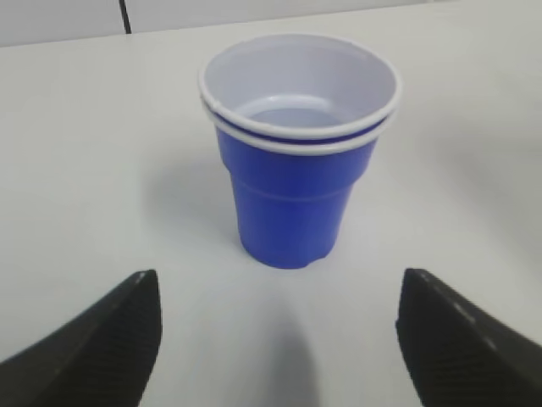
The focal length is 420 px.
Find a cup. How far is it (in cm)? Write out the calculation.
Location: (300, 105)
Edges: (285, 35), (339, 226)
Apparent size = sqrt((339 - 285)^2 + (226 - 35)^2) = 198 px
True size: about 9.0 cm
Distance from the camera = focal length * true size / apparent size = 420 * 9.0 / 198 = 19.1 cm
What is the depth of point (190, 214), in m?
0.219
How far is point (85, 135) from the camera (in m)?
0.269
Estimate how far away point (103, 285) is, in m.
0.187
